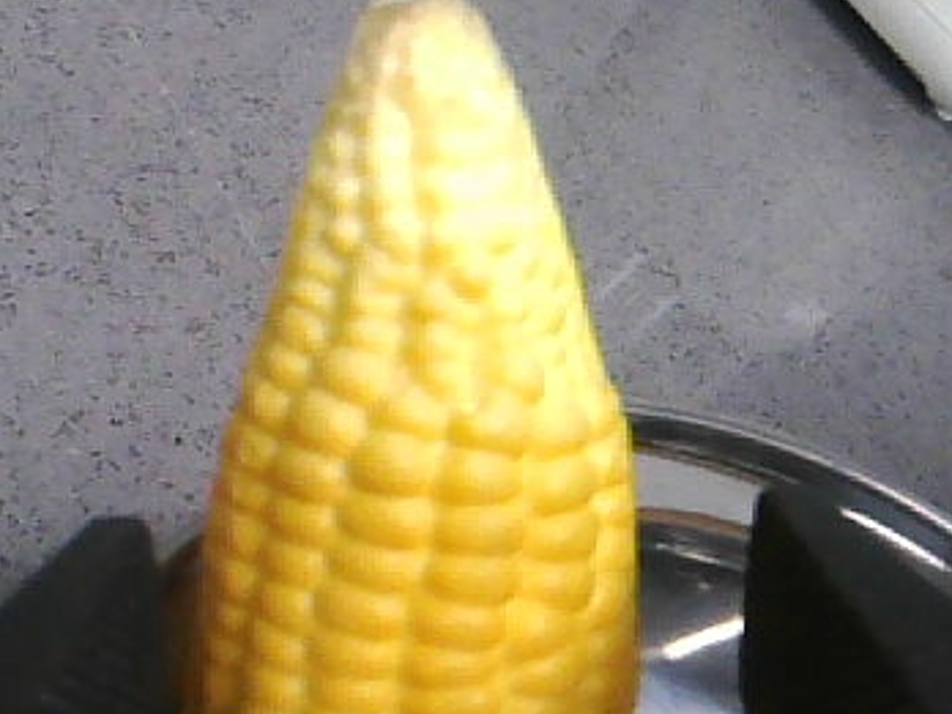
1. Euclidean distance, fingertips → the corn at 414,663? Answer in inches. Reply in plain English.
Close to 0.8 in.
